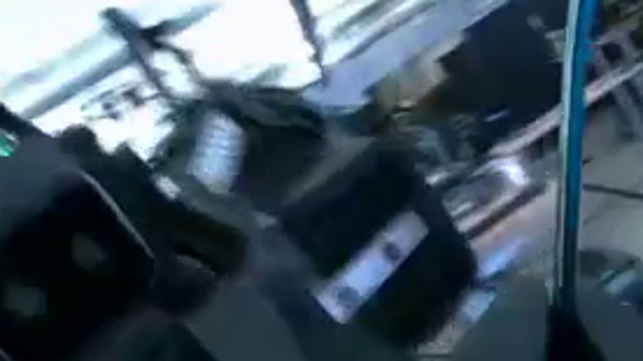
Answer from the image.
Distance, pixel (497, 255) to pixel (355, 64)? Answer in centimeters.
Answer:
260.5cm
Distance, pixel (392, 275) to pixel (397, 296)? Answer in centimeters.
Answer:
0.6cm
Distance, pixel (294, 227) to pixel (138, 252)? Answer in centimeters.
Answer:
4.2cm
Which one is deeper in the image, pixel (392, 275) or pixel (311, 22)?
Answer:
pixel (311, 22)
